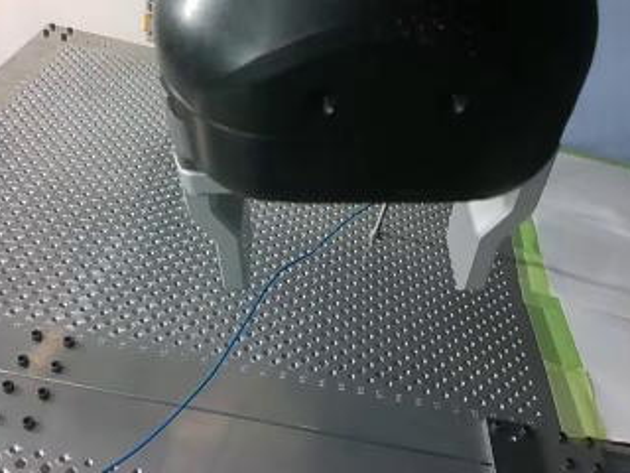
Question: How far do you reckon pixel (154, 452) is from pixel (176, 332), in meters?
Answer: 0.134 m.

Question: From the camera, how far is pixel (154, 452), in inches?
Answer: 19.7 in.

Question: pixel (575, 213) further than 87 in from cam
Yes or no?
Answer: No.

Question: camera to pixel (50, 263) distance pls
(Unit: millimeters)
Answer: 636 mm.

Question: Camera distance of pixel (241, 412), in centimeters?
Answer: 54.8 cm.

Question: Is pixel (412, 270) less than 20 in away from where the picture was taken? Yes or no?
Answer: No.

